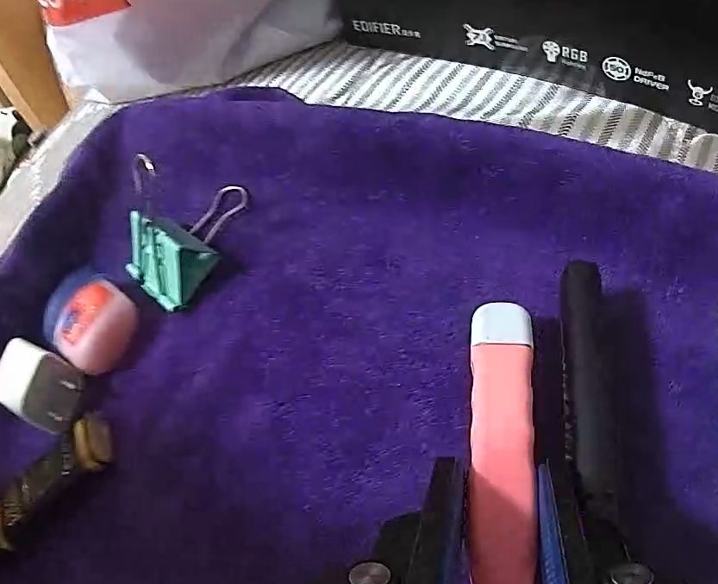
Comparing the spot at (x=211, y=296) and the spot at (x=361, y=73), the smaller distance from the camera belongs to the spot at (x=211, y=296).
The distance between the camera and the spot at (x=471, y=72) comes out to 0.23m.
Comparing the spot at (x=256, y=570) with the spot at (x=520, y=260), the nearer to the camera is the spot at (x=256, y=570).
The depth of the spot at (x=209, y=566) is 0.14m.
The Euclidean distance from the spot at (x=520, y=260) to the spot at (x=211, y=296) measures 0.11m.
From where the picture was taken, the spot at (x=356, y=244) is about 0.18m away.
